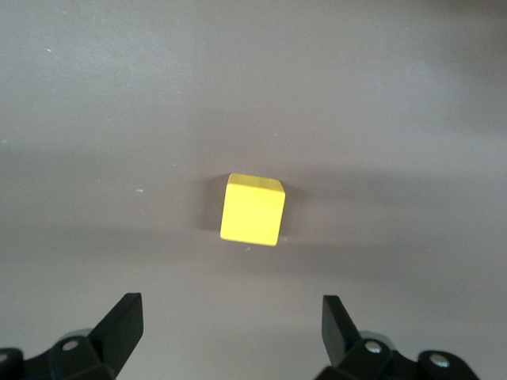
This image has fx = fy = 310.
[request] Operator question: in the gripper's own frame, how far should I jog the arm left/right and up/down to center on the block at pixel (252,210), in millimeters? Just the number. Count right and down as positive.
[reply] 9, -33
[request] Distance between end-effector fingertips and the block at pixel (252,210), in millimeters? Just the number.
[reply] 103
